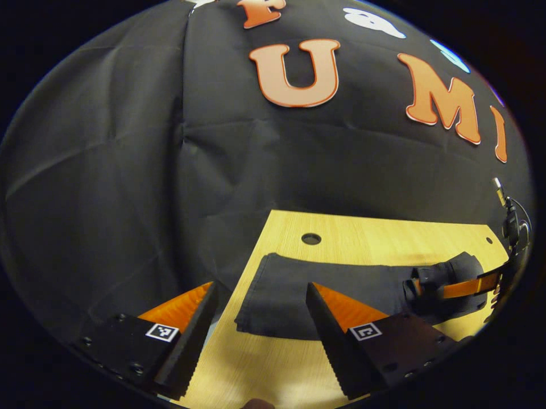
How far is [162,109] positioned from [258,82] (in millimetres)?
347

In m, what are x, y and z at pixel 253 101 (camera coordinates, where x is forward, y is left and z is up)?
(0.536, 0.061, 0.405)

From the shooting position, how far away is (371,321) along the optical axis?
0.07 metres

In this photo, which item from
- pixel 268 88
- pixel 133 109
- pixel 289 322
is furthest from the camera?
pixel 268 88

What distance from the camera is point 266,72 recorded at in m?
0.47

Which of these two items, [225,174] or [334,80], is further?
[225,174]

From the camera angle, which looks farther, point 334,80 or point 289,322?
point 334,80

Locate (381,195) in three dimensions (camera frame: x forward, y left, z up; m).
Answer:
(0.554, -0.382, 0.038)

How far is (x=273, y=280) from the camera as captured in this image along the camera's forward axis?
366 mm

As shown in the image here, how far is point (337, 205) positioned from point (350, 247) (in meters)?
0.21

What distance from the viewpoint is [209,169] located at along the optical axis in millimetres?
652

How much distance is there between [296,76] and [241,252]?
76.1cm

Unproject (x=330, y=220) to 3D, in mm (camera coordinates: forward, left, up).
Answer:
(601, -197, -62)

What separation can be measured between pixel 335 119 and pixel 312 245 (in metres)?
0.44

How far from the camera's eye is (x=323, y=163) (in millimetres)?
579

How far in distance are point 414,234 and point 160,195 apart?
0.88m

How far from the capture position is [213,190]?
66.3cm

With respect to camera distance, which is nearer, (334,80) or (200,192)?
(334,80)

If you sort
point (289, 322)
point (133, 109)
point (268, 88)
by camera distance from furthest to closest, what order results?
point (268, 88) → point (133, 109) → point (289, 322)

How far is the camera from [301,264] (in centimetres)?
41.4

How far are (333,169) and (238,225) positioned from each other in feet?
1.35

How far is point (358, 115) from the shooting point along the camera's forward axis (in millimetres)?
460

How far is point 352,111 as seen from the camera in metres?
0.46
